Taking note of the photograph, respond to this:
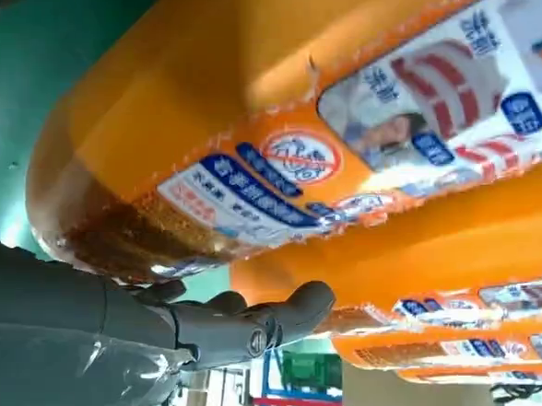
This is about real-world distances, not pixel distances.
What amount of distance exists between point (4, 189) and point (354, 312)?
24.7 centimetres

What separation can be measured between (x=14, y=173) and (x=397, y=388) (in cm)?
77.3

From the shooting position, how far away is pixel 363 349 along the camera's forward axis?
0.296 m

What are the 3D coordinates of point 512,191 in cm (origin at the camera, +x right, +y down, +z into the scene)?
(8.0, -0.4, 14.1)

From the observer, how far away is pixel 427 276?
0.535 feet

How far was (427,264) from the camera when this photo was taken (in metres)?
0.161

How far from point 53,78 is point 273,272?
0.456ft

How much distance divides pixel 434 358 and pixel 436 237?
0.171 metres

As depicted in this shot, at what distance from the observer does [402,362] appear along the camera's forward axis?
299mm

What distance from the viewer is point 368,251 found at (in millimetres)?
171

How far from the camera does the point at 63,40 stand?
146 mm

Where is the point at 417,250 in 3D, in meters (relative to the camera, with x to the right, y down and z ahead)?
(0.056, 0.019, 0.160)

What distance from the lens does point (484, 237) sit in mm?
147

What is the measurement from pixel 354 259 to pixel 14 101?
0.572 feet

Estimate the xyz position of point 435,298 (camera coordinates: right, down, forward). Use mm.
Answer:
(66, 39, 168)

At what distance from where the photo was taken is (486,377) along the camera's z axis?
1.181 feet

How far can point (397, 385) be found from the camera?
786mm
